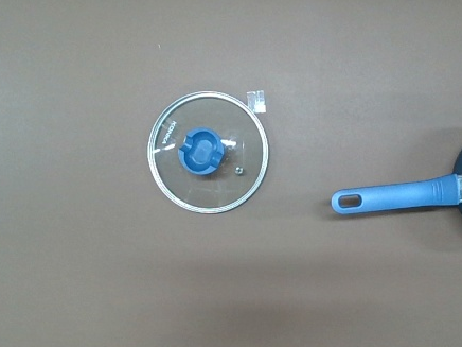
the blue knob located at [200, 154] span across (mm):
54
the blue knob located at [200, 154] depth (mm):
537
the blue knob located at [200, 154] to the pot handle located at [445, 191] straight line (mm):
311
